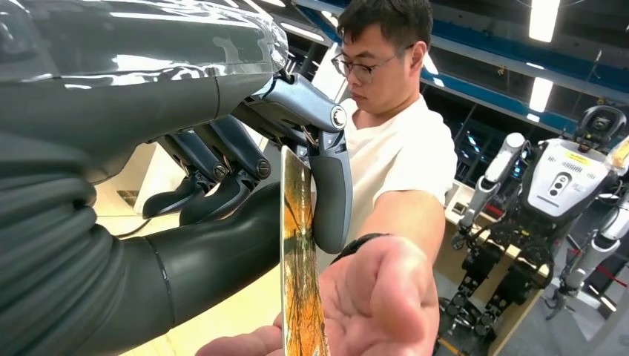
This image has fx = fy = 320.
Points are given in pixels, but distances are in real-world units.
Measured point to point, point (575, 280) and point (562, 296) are 0.11 meters apart.
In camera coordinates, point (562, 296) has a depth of 1.52 meters.
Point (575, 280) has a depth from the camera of 1.46 meters.
